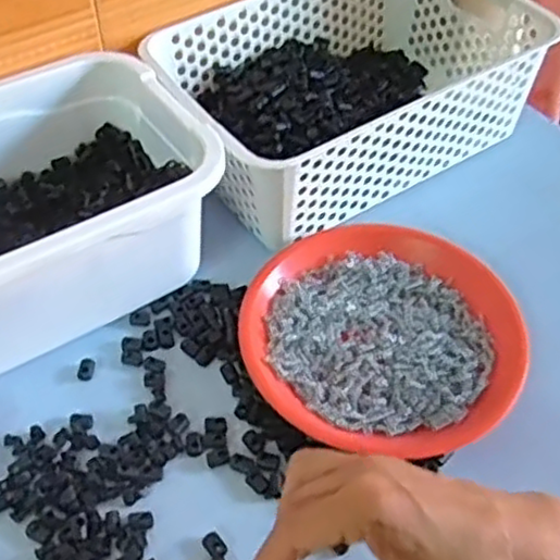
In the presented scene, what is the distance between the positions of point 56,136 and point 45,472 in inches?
10.94

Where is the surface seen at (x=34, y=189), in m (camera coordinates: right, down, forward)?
(-0.202, -0.074, 0.595)

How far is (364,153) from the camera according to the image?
1.827 feet

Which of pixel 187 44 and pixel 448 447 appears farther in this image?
pixel 187 44

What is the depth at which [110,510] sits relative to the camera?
0.455 metres

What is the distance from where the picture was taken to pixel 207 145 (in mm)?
506

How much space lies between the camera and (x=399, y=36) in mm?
750

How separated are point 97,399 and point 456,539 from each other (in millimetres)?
269

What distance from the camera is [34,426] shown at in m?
0.491

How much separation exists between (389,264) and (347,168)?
0.082 meters

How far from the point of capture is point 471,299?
551 mm

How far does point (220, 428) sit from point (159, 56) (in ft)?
1.058

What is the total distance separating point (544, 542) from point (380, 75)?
19.09 inches

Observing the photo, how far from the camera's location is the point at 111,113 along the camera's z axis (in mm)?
603

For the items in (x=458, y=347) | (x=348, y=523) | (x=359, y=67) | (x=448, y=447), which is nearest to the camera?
(x=348, y=523)

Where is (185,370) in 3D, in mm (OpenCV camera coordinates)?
(-68, 64, 526)

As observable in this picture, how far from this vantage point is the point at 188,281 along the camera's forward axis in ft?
1.877

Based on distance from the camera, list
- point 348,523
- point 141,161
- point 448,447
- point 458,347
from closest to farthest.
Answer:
point 348,523 → point 448,447 → point 458,347 → point 141,161

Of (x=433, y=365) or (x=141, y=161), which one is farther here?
(x=141, y=161)

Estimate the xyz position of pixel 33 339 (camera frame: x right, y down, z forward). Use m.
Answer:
(-0.175, 0.042, 0.519)

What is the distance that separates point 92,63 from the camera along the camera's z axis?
569 mm

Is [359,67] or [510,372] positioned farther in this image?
[359,67]

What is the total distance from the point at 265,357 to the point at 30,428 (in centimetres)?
16.5
